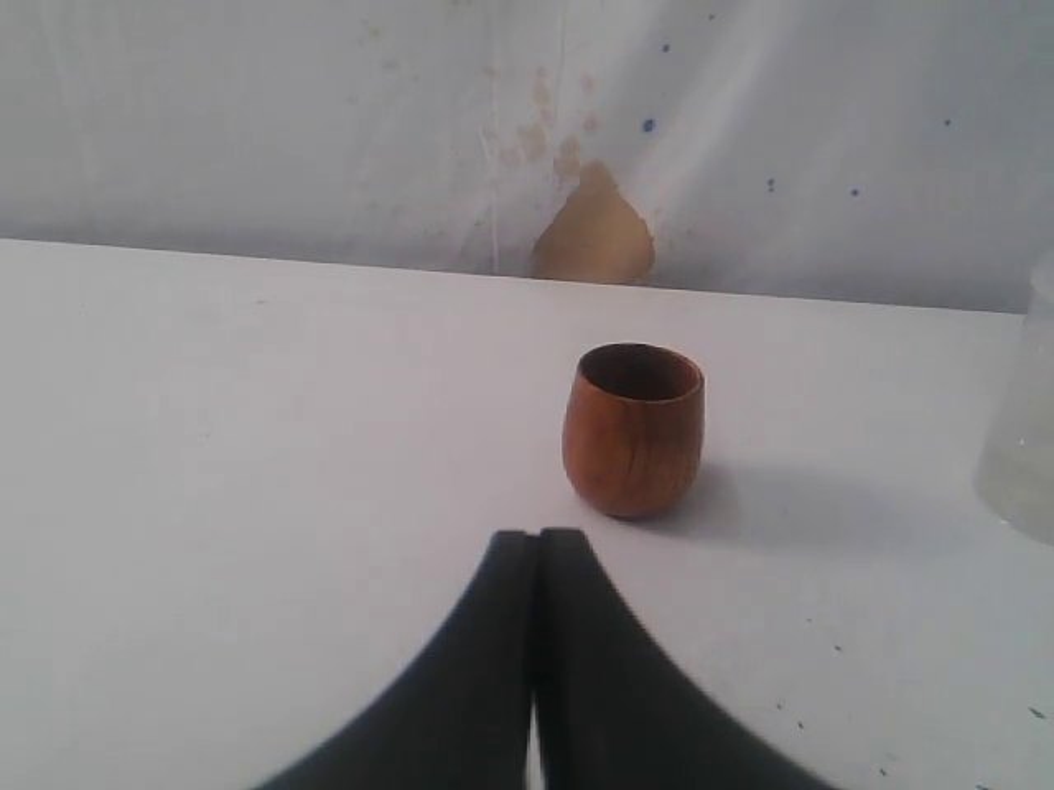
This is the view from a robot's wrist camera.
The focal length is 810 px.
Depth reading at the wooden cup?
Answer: 39.4 centimeters
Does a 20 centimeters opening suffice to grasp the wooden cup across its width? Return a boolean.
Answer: true
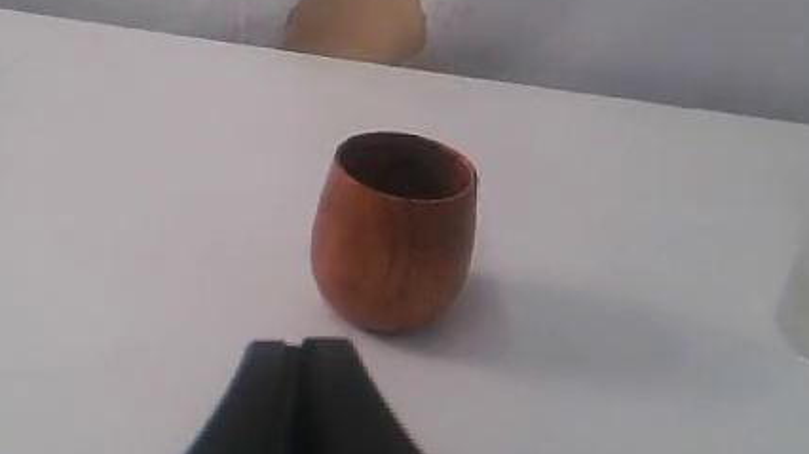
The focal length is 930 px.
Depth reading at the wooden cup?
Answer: 40.0 centimeters
